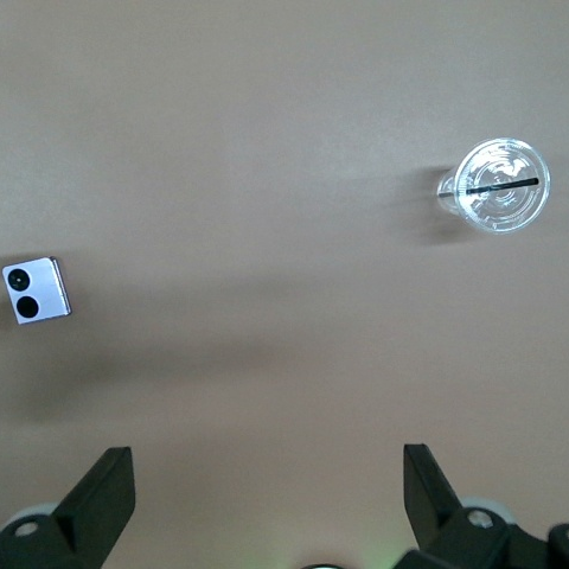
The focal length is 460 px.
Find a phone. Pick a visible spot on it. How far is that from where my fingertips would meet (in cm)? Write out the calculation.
Where the fingertips would meet: at (269, 453), depth ≈ 16.4 cm
Phone: at (36, 289), depth ≈ 64.2 cm
Ahead = object depth - fingertip depth = 64.2 - 16.4 = 47.8 cm
Right of the fingertips ≈ -36.0 cm
Down from the fingertips ≈ -5.5 cm
Distance = sqrt(ahead^2 + right^2 + down^2) = sqrt(47.8^2 + (-36.0)^2 + (-5.5)^2) = 60.1 cm
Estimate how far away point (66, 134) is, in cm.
62.0
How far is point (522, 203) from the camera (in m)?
0.47
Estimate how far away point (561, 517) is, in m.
0.68
